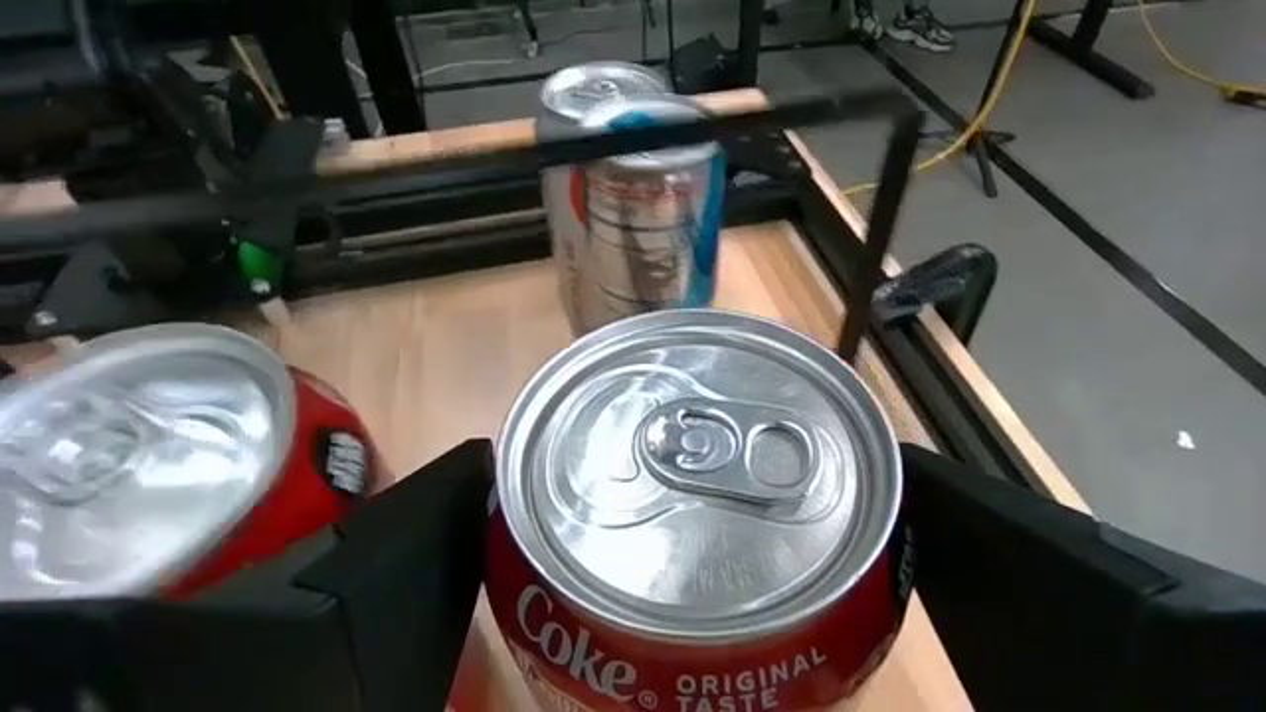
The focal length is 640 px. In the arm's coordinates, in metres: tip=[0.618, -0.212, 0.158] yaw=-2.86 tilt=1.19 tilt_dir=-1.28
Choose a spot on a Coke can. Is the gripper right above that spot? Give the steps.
Coke can: pixel (693, 465)
Going straight down, the gripper lands at: (708, 464)
Offset right in the picture ≈ -0.003 m
Offset up in the picture ≈ -0.014 m
Picture right, in the arm's axes = (cos(yaw), sin(yaw)) = (cos(-2.86), sin(-2.86)) = (-0.961, -0.278)
Picture up, in the arm's axes = (-sin(yaw), cos(yaw)) = (0.278, -0.961)
Move = offset right · picture right + offset up · picture up = -0.003 · (-0.961, -0.278) + (-0.014) · (0.278, -0.961) = (-0.001, 0.014) m
New position = tip + move = (0.618, -0.212) + (-0.001, 0.014) = (0.617, -0.198) m
Length of the move = √((-0.001)² + 0.014²) = 0.014 m
Lined up (within 0.02 m)? 0.014 < 0.02, so yes
